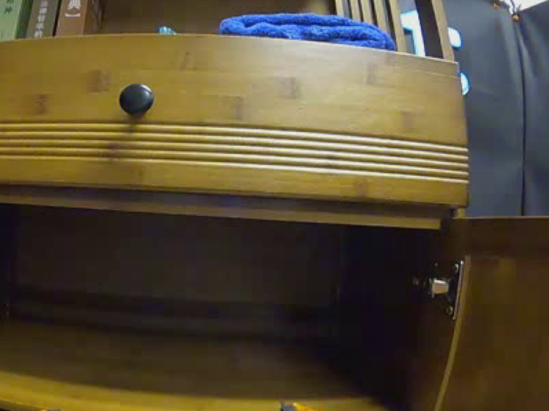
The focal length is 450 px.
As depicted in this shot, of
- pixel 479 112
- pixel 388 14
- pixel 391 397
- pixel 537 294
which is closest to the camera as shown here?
pixel 537 294

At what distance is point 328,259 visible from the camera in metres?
0.83

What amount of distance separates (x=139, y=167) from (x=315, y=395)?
35.4 centimetres

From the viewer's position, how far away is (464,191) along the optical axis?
369 mm

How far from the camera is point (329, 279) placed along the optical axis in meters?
0.83

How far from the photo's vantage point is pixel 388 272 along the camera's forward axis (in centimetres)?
53.8

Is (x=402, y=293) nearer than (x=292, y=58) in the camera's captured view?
No

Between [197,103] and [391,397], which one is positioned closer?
[197,103]

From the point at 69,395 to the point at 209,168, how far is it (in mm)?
301

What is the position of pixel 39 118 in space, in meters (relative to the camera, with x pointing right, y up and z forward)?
(-0.188, 0.083, 0.315)

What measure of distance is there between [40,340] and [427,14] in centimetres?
69.8

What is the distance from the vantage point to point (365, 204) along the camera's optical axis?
0.36 m

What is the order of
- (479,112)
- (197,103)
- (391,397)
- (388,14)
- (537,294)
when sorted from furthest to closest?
(479,112) → (388,14) → (391,397) → (197,103) → (537,294)

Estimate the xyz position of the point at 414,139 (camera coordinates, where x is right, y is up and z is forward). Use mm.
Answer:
(123, 63, 364)

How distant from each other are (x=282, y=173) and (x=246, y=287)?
500mm

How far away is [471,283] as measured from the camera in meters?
0.34

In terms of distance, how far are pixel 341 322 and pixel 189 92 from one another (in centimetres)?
54.2

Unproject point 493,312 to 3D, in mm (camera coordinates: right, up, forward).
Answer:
(177, -91, 309)

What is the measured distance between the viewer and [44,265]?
28.16 inches

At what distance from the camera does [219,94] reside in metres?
0.34

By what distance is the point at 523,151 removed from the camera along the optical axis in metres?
1.15

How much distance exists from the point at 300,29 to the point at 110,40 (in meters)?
0.22
